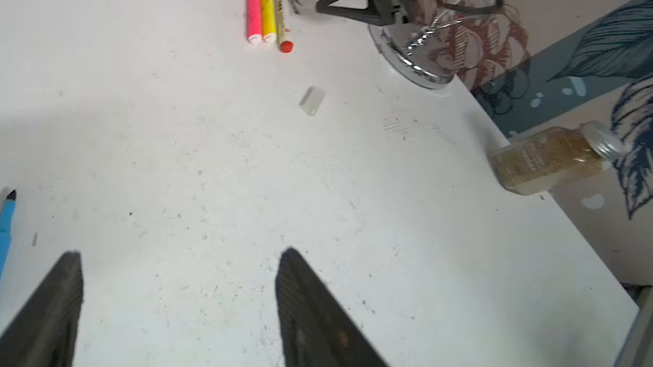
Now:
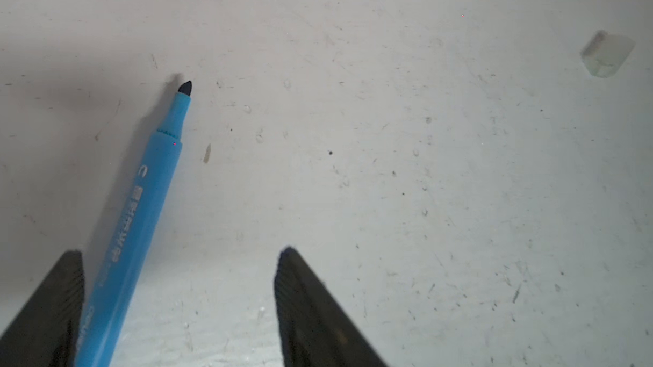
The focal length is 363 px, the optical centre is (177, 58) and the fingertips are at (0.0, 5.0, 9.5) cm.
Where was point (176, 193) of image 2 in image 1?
[9, 273]
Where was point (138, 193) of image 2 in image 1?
out of view
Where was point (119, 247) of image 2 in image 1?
out of view
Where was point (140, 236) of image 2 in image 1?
out of view
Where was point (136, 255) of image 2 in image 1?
out of view
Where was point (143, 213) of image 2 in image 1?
out of view
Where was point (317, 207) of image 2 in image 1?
[124, 255]
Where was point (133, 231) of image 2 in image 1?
out of view
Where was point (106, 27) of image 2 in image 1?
out of view
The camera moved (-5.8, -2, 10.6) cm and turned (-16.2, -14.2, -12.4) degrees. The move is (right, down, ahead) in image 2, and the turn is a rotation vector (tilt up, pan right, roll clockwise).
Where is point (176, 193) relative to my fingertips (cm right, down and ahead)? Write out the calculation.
Match in image 1: (9, 273)
Lens distortion: small
Corrected for the turn = (9, 273) rotated by (16.2, 14.2, 12.4) degrees = (95, 117)
Shift in x = 95 - 176 = -81 px
Pixels from centre = 95 - 177 = -82 px
Depth = (focal length * move right - pixels from centre * move ahead) / shift = (363 * (-5.8) - (-82) * 10.6) / (-81) = (-2105.4 - (-869.2)) / (-81) = -1236.2 / (-81) = 15.3 cm
Right of the camera: about -0.1 cm
Down from the camera: about 5.3 cm
From the fingertips = (right, down, depth) - fingertips = (-0.1, 5.3, 15.3) - (0.0, 5.0, 9.5) = (-0.1, 0.3, 5.8) cm
Between the fingers? no
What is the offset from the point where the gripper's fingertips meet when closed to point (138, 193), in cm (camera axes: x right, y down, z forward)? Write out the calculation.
Match in image 1: out of view, so can't triangulate
Depth by eye: about 14.8 cm
Right of the camera: about -1.6 cm
Down from the camera: about 5.2 cm
From the fingertips = (right, down, depth) - fingertips = (-1.6, 5.2, 14.8) - (0.0, 5.0, 9.5) = (-1.6, 0.2, 5.3) cm
Between the fingers? no
